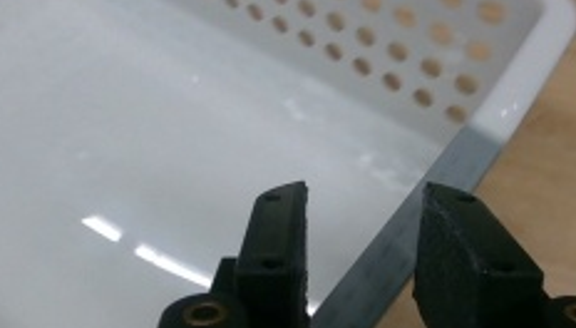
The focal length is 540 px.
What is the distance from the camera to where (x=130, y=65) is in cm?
26.7

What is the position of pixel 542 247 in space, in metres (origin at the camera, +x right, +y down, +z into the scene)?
(0.097, 0.032, 0.200)

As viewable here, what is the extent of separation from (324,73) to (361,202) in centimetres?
6.9

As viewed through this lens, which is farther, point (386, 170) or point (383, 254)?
point (386, 170)

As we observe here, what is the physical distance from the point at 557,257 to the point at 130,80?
0.659 feet

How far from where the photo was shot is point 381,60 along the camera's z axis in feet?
0.757

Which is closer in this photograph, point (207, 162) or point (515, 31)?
point (515, 31)

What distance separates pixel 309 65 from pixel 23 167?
13.3 centimetres

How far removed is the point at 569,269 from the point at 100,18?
250 millimetres

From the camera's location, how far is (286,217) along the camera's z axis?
0.298ft

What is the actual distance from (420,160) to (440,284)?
5.65 inches

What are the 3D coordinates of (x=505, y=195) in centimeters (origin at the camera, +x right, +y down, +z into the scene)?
(8.8, 1.3, 21.5)

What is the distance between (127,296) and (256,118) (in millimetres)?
95

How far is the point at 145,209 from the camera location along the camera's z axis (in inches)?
8.53

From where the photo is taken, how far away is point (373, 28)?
0.225m

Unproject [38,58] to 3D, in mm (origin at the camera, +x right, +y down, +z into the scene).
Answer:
(-121, -51, 272)

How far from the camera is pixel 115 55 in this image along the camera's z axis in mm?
271

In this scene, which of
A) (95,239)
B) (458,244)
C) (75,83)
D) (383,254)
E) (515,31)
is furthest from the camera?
(75,83)

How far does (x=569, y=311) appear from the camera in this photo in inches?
2.72

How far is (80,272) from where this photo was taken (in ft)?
0.662

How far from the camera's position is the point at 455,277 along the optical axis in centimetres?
8.2

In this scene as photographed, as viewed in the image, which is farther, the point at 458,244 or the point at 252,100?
the point at 252,100

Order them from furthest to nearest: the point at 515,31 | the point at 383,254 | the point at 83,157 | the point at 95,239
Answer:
the point at 83,157
the point at 95,239
the point at 515,31
the point at 383,254
